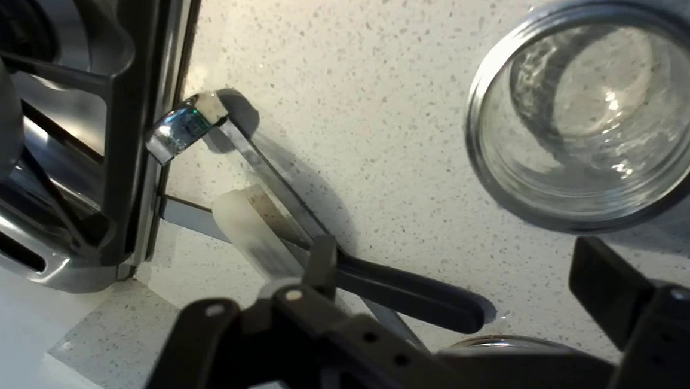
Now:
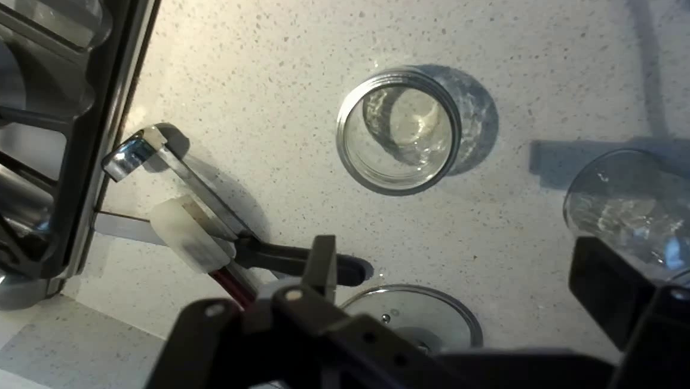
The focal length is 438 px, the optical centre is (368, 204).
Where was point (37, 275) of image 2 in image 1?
[97, 262]
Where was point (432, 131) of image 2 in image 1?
[630, 117]
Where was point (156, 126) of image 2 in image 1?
[218, 93]
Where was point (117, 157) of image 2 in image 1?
[160, 132]
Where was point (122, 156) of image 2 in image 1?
[166, 130]
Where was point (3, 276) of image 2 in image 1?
[68, 257]
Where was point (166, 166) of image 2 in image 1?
[232, 146]
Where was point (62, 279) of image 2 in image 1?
[131, 265]
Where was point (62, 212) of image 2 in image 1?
[114, 195]
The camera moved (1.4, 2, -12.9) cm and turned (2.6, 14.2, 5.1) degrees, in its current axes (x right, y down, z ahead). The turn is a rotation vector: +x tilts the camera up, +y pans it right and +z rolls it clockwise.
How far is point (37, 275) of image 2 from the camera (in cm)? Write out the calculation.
In image 1: (97, 262)
Lens distortion: small
Without the rotation = (97, 262) rotated by (-2.6, -14.2, -5.1) degrees = (-79, 333)
Parallax in x = -79 - 37 = -116 px
Pixels from centre = -79 - 368 = -447 px
Depth = (focal length · move right - pixels from centre · move ahead) / parallax = (438 · 1.4 - (-447) · (-12.9)) / (-116) = (613.2 - 5766.3) / (-116) = -5153.1 / (-116) = 44.4 cm
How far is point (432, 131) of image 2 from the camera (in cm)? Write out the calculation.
In image 1: (630, 117)
Lens distortion: small
Without the rotation = (630, 117) rotated by (-2.6, -14.2, -5.1) degrees = (491, 129)
Parallax in x = 491 - 432 = 59 px
Pixels from centre = 491 - 368 = 123 px
Depth = (focal length · move right - pixels from centre · move ahead) / parallax = (438 · 1.4 - 123 · (-12.9)) / 59 = (613.2 - (-1586.7)) / 59 = 2199.9 / 59 = 37.3 cm
